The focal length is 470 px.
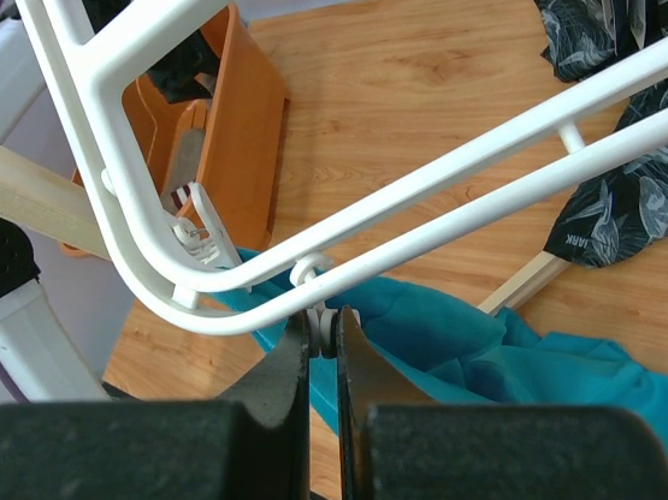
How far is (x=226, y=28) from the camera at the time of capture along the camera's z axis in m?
0.657

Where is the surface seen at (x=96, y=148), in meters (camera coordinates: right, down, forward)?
(-0.074, -0.032, 0.144)

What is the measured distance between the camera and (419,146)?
58.8cm

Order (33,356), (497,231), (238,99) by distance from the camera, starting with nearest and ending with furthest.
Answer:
(33,356) → (497,231) → (238,99)

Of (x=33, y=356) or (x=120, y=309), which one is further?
(x=120, y=309)

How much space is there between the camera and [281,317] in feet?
0.403

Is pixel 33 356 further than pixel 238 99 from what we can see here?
No

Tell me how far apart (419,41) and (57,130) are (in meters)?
0.543

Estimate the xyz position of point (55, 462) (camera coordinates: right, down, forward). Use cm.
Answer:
(-2.0, 1.5, 3.2)

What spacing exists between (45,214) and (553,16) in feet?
1.861

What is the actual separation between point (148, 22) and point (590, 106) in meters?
0.121

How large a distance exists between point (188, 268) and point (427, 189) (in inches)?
2.77

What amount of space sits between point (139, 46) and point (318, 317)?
98 millimetres

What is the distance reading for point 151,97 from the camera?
789mm

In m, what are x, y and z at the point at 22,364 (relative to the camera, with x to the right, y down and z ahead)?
(-0.273, 0.101, 0.399)

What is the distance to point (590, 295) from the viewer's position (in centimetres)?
42.8

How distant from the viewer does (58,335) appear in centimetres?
42.4

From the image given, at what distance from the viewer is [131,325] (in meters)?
0.738

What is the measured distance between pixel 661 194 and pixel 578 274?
96mm

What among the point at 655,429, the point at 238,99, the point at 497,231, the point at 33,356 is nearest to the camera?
the point at 655,429

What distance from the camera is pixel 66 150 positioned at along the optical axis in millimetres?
699

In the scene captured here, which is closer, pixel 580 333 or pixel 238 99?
pixel 580 333

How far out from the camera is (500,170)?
52.1 cm
